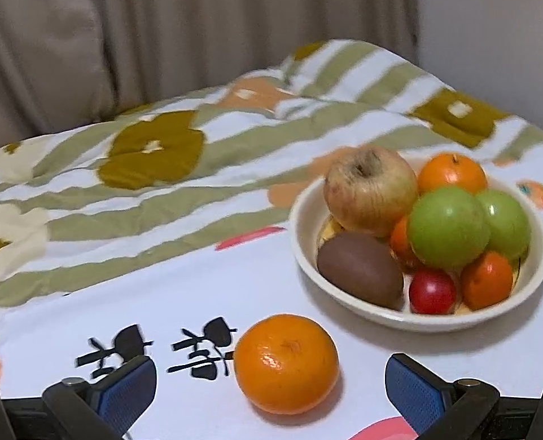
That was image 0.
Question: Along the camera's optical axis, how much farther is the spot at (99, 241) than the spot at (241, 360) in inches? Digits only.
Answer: 19.8

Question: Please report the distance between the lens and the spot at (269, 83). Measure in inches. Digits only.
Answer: 46.3

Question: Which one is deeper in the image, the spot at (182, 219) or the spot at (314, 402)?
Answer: spot at (182, 219)

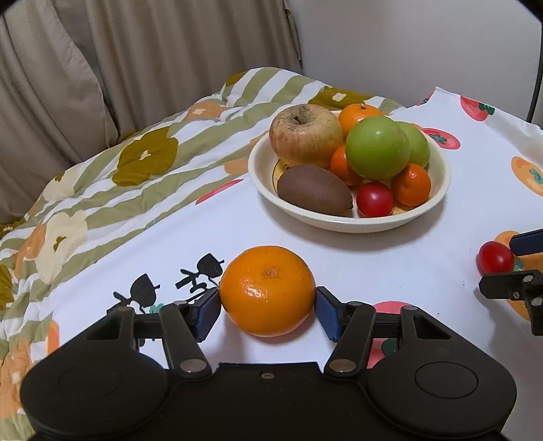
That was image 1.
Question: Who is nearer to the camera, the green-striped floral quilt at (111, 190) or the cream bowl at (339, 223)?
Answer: cream bowl

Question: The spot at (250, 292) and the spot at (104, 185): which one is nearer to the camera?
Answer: spot at (250, 292)

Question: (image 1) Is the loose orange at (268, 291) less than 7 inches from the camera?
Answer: Yes

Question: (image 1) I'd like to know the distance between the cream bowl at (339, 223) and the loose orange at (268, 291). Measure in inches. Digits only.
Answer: 2.9

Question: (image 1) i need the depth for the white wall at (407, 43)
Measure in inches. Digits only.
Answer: 24.6

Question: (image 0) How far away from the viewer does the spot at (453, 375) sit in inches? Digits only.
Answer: 8.9

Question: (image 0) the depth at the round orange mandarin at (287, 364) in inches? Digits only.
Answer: 8.2

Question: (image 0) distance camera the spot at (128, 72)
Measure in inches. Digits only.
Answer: 45.0

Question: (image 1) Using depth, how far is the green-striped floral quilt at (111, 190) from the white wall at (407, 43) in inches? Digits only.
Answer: 46.1

